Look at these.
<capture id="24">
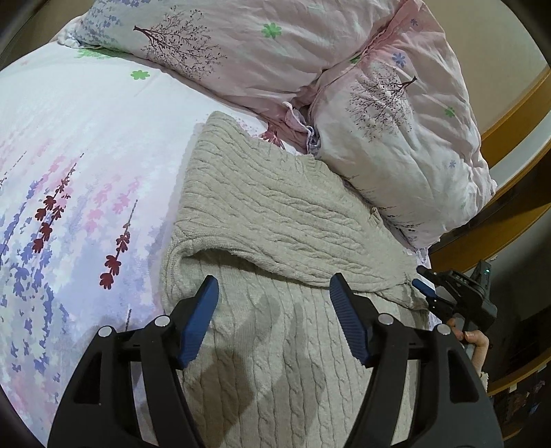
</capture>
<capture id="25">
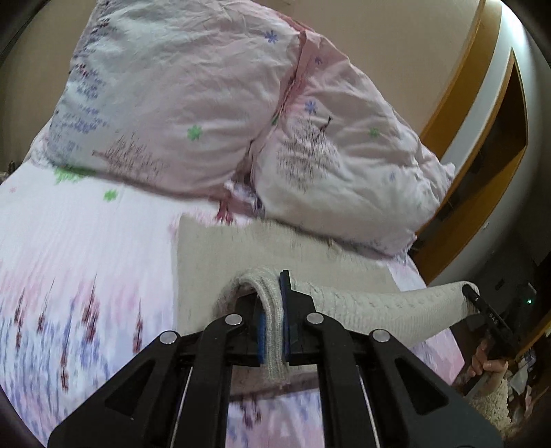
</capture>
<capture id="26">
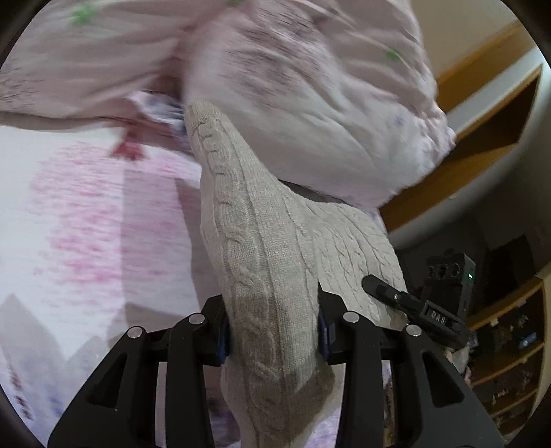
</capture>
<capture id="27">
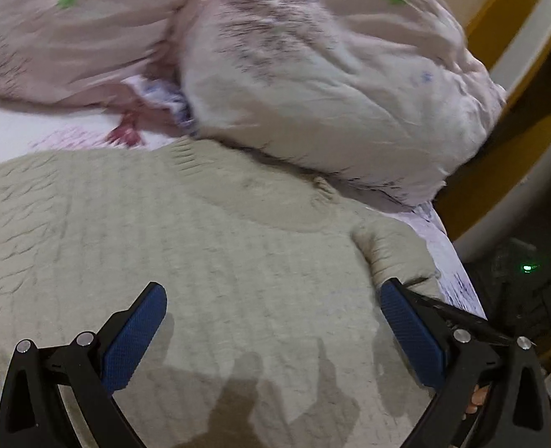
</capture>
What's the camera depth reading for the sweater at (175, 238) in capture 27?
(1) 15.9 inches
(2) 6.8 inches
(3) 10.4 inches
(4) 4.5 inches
(2) 6.8 inches
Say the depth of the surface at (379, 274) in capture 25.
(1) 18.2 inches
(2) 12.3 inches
(1) 18.2 inches
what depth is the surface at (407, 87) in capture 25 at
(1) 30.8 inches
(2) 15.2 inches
(2) 15.2 inches
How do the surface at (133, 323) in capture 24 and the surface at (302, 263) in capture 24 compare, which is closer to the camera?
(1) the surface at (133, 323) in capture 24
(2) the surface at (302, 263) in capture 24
(1) the surface at (133, 323) in capture 24
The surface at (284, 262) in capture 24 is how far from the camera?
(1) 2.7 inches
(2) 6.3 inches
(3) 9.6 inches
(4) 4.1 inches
(2) 6.3 inches
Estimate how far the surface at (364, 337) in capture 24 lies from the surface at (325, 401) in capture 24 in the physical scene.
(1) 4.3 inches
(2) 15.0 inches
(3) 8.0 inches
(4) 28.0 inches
(1) 4.3 inches
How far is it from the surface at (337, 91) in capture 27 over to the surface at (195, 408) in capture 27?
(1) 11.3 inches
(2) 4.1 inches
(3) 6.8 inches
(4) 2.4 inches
(1) 11.3 inches
